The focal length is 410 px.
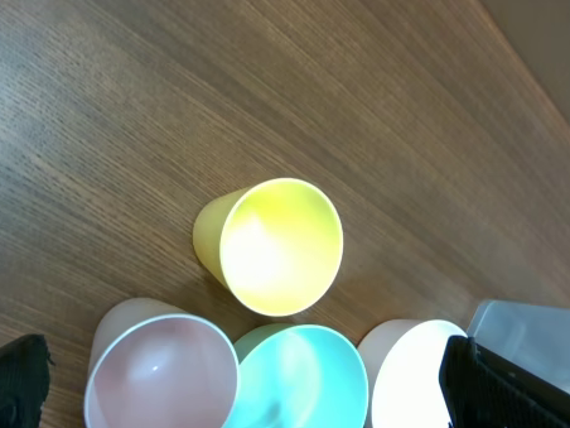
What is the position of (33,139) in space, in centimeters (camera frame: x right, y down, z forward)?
(-15.2, -4.5, 23.3)

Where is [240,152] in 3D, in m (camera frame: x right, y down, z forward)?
(-0.034, -0.045, 0.300)

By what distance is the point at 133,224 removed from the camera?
0.865 feet

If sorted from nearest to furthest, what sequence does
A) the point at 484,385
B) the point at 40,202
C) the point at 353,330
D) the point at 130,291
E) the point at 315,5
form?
1. the point at 484,385
2. the point at 40,202
3. the point at 130,291
4. the point at 315,5
5. the point at 353,330

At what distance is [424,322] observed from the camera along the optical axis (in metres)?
0.334

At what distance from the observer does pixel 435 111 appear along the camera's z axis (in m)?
0.397

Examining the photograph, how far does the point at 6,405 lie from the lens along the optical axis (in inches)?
2.99

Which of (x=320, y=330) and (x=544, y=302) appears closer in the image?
(x=320, y=330)

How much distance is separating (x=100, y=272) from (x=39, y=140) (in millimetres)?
89

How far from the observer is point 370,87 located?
35.8 centimetres

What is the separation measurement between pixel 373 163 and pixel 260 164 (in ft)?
0.360

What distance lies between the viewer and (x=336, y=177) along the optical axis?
0.344 meters

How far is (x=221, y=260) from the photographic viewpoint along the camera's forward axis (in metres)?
0.210

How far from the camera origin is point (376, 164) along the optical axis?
1.194 feet

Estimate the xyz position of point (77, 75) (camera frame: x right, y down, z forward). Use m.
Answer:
(-0.130, -0.087, 0.243)

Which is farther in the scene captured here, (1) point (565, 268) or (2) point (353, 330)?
(1) point (565, 268)

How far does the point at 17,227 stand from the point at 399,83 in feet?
1.058

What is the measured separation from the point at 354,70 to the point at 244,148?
0.124 m

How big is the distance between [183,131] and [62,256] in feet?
0.373

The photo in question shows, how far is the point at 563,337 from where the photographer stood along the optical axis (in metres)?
0.359

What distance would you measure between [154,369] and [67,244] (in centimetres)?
10.3

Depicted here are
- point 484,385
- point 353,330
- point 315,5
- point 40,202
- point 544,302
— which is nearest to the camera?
point 484,385

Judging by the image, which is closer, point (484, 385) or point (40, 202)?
point (484, 385)
